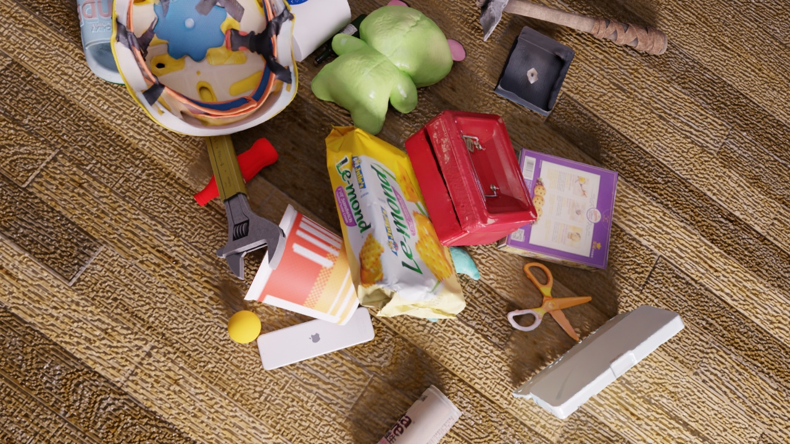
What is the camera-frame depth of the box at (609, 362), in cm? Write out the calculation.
Opposite edges: (538, 405), (666, 310)
True span across the view ≈ 20.1 cm
Span in pixels = √((666 − 538)² + (405 − 310)²) = 159 px
Focal length ≈ 570 px
Distance = focal length × true span / span in pixels = 570 × 20.1 / 159 = 72.1 cm
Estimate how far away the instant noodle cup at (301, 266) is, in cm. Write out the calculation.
Opposite edges: (262, 259), (359, 304)
True span across the view ≈ 13.0 cm
Span in pixels = √((359 − 262)² + (304 − 259)²) = 107 px
Distance = focal length × true span / span in pixels = 570 × 13.0 / 107 = 69.3 cm
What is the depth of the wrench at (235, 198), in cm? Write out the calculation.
Opposite edges: (228, 135), (242, 280)
True span across the view ≈ 17.4 cm
Span in pixels = √((242 − 228)² + (280 − 135)²) = 146 px
Distance = focal length × true span / span in pixels = 570 × 17.4 / 146 = 67.9 cm
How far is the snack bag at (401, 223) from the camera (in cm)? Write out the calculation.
Opposite edges: (354, 126), (419, 317)
True span across the view ≈ 24.4 cm
Span in pixels = √((419 − 354)² + (317 − 126)²) = 202 px
Distance = focal length × true span / span in pixels = 570 × 24.4 / 202 = 68.9 cm
